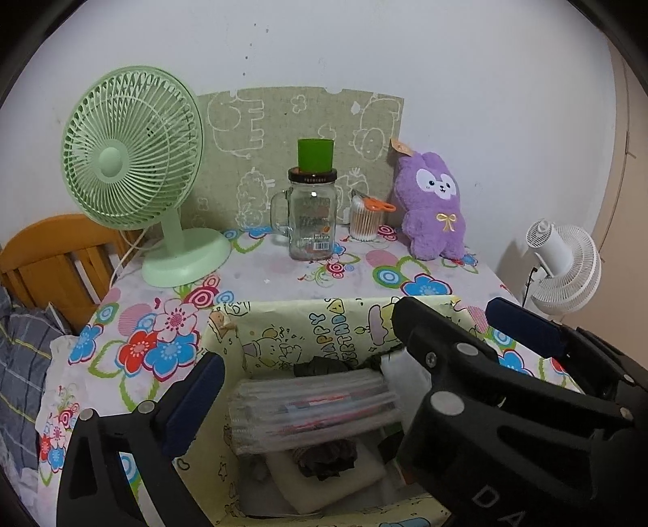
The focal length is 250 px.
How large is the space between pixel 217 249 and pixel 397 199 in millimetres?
347

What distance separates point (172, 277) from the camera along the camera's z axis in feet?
1.083

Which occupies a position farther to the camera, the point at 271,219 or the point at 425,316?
the point at 271,219

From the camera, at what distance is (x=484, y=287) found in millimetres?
363

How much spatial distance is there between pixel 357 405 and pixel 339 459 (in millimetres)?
36

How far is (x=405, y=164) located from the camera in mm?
415

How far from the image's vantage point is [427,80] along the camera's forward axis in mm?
343

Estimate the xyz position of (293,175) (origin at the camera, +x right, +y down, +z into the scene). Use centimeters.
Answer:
(-4.6, -14.9, 32.1)

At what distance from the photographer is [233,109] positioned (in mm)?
345

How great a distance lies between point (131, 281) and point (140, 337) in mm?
148

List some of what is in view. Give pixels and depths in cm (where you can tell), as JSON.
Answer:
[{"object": "purple plush", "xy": [435, 211], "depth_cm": 39.1}, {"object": "green desk fan", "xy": [134, 174], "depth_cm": 19.4}, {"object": "white fan", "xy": [563, 264]}, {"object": "white wrapped roll", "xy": [401, 365], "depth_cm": 15.2}, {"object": "clear plastic packet", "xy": [312, 410]}, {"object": "yellow cartoon-print fabric box", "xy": [324, 320], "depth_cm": 17.9}]

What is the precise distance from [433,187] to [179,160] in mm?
397

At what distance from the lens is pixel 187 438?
0.066 m

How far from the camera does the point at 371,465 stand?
14.0 cm

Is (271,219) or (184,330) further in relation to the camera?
(271,219)

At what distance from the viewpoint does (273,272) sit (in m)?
0.371

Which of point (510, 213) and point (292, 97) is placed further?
point (510, 213)

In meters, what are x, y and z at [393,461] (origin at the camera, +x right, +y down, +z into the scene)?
(0.048, 0.130, 0.144)
